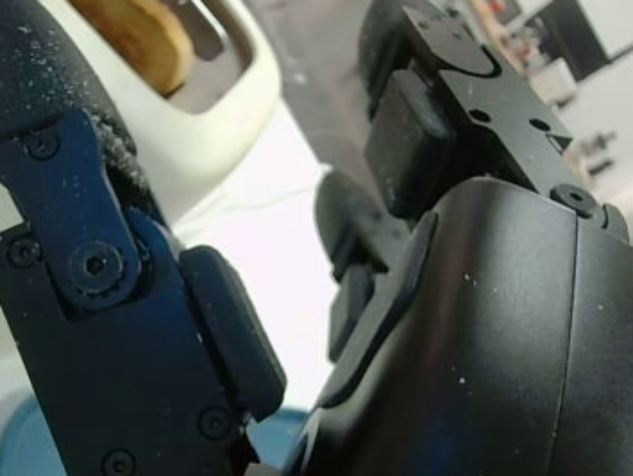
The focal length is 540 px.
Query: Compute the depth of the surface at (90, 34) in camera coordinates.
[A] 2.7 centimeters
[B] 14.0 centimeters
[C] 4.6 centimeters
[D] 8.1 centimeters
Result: B
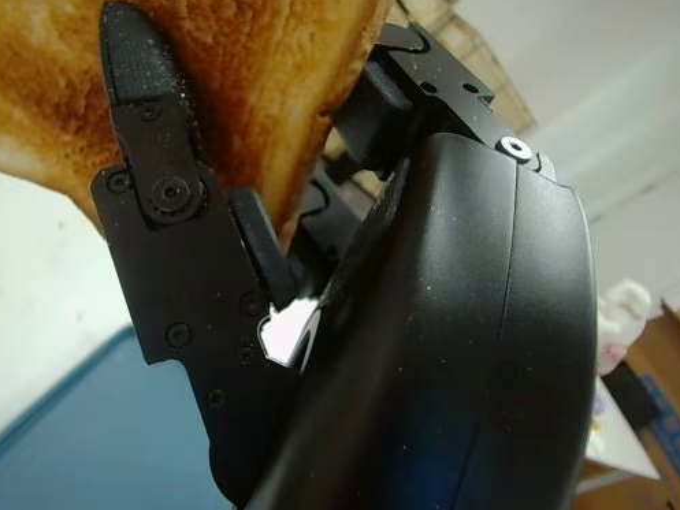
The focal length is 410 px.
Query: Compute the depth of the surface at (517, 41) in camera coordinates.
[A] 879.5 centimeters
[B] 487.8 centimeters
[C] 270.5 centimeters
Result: C
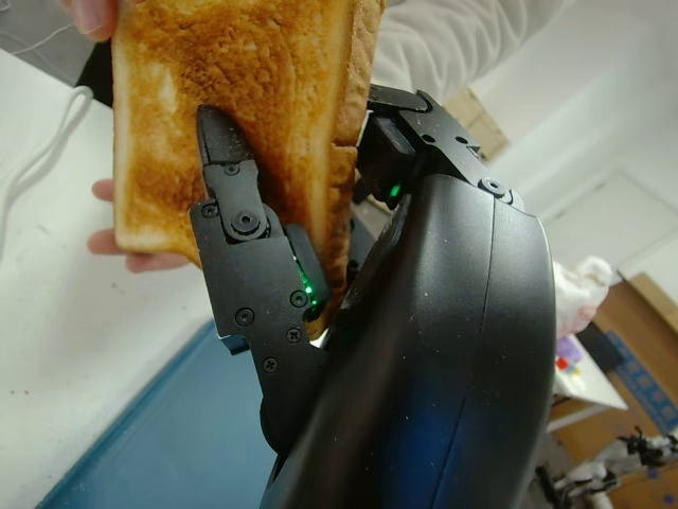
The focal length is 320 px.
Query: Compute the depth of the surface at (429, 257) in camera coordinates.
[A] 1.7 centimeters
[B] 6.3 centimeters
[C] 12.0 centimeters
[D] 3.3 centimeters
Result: B
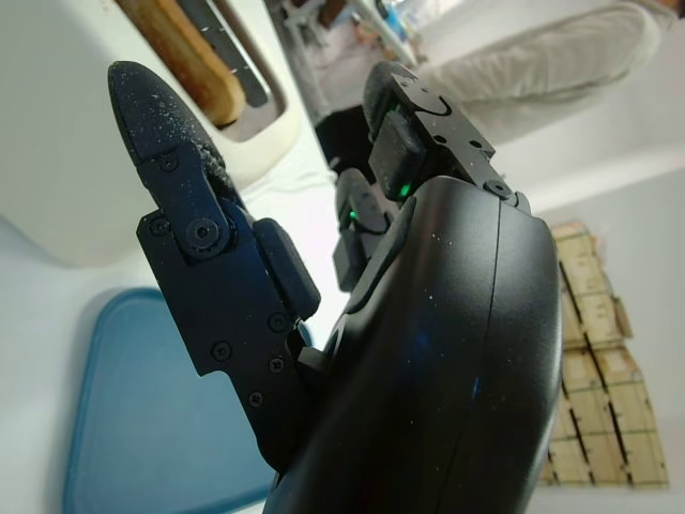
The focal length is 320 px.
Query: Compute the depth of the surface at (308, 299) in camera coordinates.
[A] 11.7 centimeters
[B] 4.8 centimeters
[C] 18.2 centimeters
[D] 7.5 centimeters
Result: D
